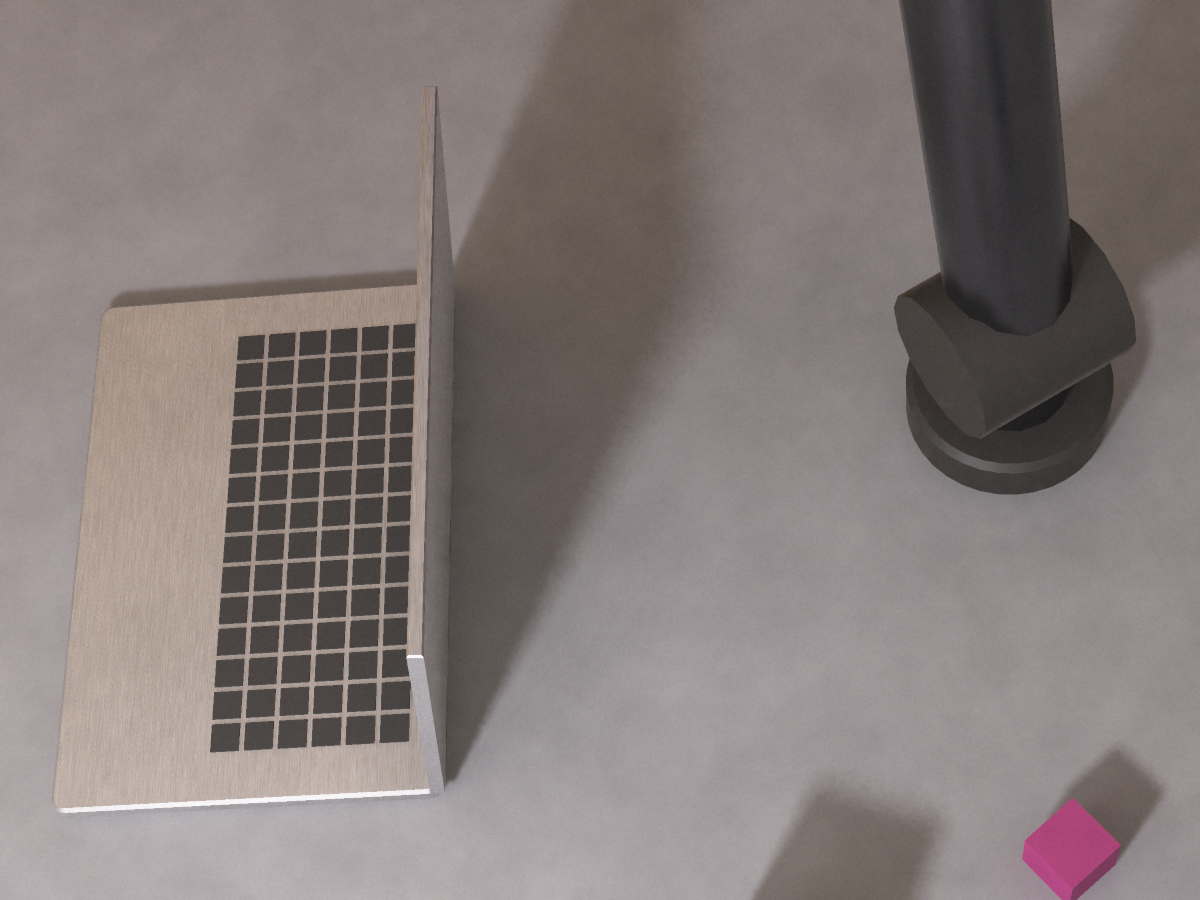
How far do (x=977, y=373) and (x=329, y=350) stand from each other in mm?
404

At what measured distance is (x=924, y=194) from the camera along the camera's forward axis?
4.454 ft

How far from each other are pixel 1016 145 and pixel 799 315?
297mm

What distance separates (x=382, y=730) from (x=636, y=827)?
0.490 feet

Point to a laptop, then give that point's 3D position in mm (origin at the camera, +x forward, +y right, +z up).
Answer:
(267, 546), at (1291, -191, -55)

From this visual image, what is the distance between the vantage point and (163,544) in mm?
1301

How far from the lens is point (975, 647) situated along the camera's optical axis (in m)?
1.22

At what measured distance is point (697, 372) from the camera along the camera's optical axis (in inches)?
52.05

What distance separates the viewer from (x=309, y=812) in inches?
48.37

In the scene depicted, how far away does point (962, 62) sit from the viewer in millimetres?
1008

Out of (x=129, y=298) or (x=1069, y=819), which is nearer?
(x=1069, y=819)

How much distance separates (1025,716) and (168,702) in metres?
0.47

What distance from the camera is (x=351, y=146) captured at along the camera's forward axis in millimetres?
1426

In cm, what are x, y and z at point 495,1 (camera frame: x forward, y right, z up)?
(146.4, -6.8, 29.2)

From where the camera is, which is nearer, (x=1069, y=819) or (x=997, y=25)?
(x=997, y=25)

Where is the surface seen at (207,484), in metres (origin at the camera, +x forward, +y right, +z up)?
(1.315, -0.229, -0.020)

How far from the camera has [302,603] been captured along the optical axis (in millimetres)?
1272

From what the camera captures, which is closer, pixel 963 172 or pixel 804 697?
pixel 963 172
